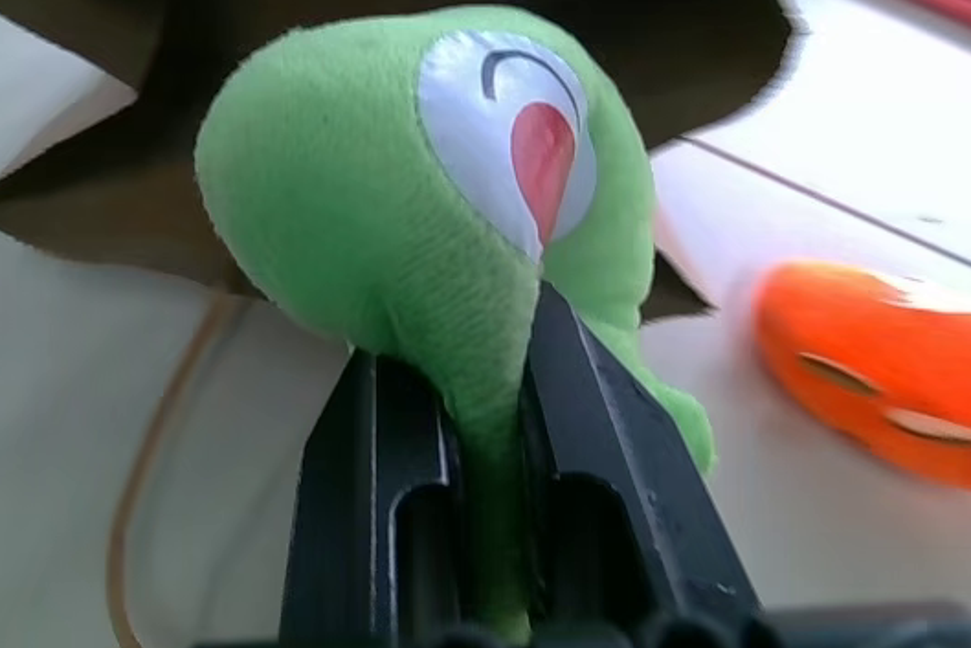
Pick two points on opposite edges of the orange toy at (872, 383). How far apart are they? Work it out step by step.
Real size: about 4.9 cm
Endpoints: (861, 443), (893, 277)
Size in pixels = sqrt((893 - 861)^2 + (443 - 277)^2) = 169 px
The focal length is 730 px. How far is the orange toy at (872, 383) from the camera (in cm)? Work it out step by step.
Depth = focal length * real size / size in pixels = 730 * 4.9 / 169 = 21.2 cm
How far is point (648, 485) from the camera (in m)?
0.059
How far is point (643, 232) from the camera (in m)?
0.118
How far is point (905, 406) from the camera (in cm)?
18.8
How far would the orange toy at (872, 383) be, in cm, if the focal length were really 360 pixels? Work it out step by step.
Depth = focal length * real size / size in pixels = 360 * 4.9 / 169 = 10.4 cm
